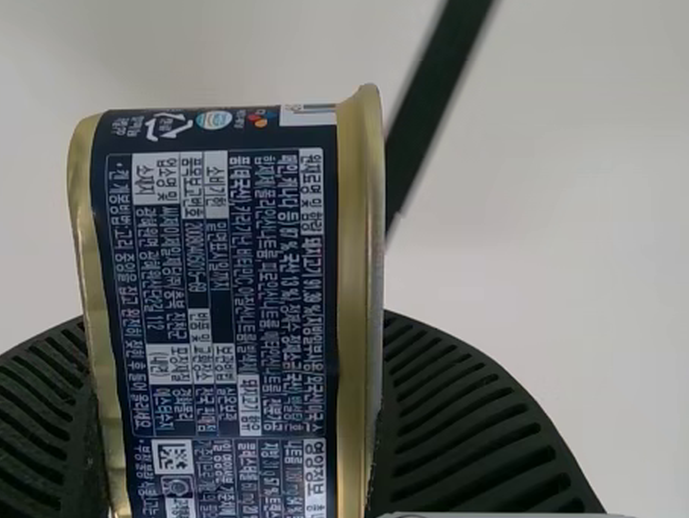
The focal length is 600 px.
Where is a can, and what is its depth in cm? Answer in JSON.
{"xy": [228, 222], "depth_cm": 8.6}
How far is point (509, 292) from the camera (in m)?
0.26
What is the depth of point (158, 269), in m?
0.09
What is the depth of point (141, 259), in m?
0.09
